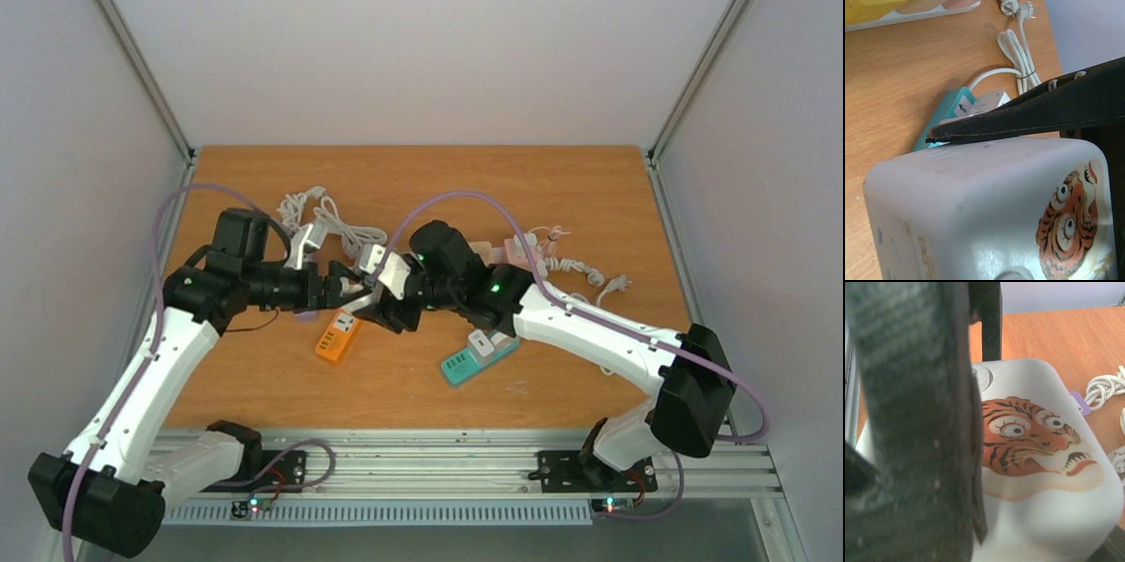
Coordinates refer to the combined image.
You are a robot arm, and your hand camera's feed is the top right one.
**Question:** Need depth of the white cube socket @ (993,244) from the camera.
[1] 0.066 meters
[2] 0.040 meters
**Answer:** 1

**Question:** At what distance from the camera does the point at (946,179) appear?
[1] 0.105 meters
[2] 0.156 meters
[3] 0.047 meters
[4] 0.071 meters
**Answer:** 4

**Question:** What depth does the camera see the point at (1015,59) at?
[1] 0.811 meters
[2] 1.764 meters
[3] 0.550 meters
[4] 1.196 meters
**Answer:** 3

